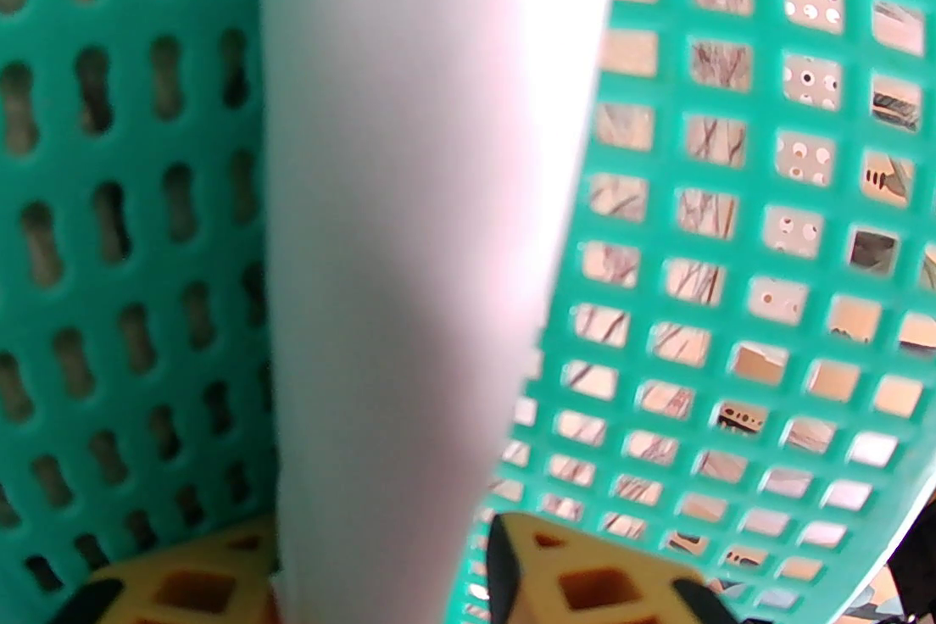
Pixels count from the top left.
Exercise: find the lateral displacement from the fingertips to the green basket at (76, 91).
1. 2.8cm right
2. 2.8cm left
2. 2.8cm left
